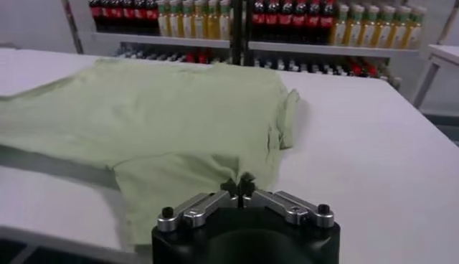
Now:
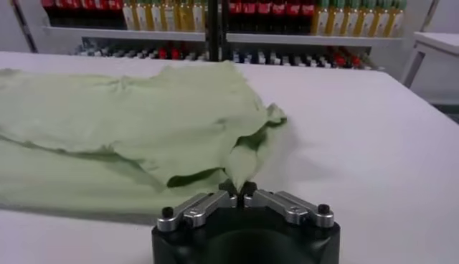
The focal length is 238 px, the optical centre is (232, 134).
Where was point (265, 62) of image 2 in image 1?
[284, 69]
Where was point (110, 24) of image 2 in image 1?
[147, 31]
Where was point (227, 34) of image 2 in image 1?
[249, 42]
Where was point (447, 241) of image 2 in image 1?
[386, 196]
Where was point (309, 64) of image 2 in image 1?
[326, 72]
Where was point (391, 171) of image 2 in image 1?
[362, 153]
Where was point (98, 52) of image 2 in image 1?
[134, 55]
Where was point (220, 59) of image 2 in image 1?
[242, 64]
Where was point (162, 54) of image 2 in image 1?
[190, 59]
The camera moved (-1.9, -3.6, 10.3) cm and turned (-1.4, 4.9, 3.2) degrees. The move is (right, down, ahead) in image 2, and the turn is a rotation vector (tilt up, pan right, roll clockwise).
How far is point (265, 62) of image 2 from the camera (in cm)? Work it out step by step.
Same point in image 1: (284, 69)
Lens distortion: small
Without the rotation = (284, 69) rotated by (1.4, -4.9, -3.2) degrees = (259, 61)
Disparity in x = 259 − 265 = -6 px, too small to triangulate
Depth by eye ≈ 134.4 cm
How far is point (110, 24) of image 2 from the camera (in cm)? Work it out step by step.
Same point in image 1: (147, 31)
Lens distortion: small
Without the rotation = (147, 31) rotated by (1.4, -4.9, -3.2) degrees = (116, 26)
Disparity in x = 116 − 110 = 6 px, too small to triangulate
Depth by eye ≈ 126.4 cm
